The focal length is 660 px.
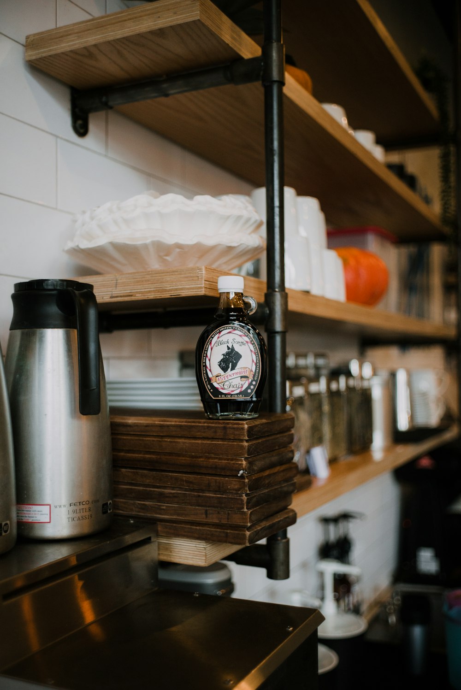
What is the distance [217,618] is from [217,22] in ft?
2.50

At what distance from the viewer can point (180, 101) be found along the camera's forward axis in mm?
1117

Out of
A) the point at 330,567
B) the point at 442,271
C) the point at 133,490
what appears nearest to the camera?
the point at 133,490

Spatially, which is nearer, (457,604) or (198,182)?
(198,182)

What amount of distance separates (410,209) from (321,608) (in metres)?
1.22

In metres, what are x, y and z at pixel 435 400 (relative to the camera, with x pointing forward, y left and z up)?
(2.65, -0.83, -0.22)

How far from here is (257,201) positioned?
4.12ft

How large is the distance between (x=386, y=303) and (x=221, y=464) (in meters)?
1.60

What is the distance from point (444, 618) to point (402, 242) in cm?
137

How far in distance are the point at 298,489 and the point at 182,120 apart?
705mm

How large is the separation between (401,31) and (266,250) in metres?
2.34

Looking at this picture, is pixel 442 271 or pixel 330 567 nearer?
pixel 330 567

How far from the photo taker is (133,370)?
123 cm

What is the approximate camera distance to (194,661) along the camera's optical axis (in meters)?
0.64

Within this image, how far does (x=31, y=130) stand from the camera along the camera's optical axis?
100cm

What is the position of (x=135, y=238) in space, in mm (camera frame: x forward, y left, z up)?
(879, 127, 142)

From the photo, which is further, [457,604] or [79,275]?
[457,604]

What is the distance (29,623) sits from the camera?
2.08 ft

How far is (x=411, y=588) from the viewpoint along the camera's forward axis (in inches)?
98.5

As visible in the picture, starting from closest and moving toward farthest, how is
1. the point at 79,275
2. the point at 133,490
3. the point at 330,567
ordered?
1. the point at 133,490
2. the point at 79,275
3. the point at 330,567

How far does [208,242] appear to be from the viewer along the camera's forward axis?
888mm

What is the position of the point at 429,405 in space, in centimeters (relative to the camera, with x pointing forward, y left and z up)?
(253, -77, -23)

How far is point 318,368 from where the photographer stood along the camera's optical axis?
1.70 m
